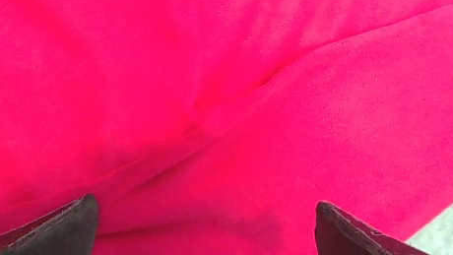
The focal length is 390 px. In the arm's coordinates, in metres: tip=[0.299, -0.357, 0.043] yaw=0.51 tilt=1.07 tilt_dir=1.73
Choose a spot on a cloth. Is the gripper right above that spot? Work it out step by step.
Cloth: at (217, 79)
Going straight down, the gripper lands at: (175, 206)
Gap right in the picture ≈ 0.018 m
Gap up in the picture ≈ 0.060 m
Picture right, in the arm's axes = (cos(yaw), sin(yaw)) = (cos(0.51), sin(0.51)) = (0.873, 0.488)
Picture up, in the arm's axes = (-sin(yaw), cos(yaw)) = (-0.488, 0.873)
Move = gap right * picture right + gap up * picture up = 0.018 * (0.873, 0.488) + 0.060 * (-0.488, 0.873) = (-0.014, 0.061) m
Goal = tip + move = (0.299, -0.357) + (-0.014, 0.061) = (0.285, -0.296) m
Distance to move = sqrt((-0.014)^2 + 0.061^2) = 0.063 m
Lined up (within 0.02 m)? 0.063 >= 0.02, so no
